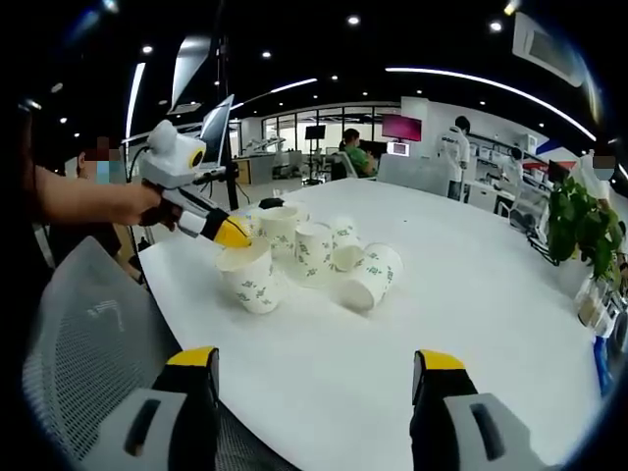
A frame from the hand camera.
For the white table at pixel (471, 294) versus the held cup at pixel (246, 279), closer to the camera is the held cup.
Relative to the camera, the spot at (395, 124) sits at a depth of 94.1 inches.
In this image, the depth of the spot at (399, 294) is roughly 11.8 inches.
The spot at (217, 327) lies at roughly 9.5 inches from the camera.
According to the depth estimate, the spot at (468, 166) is 81.9 inches from the camera.
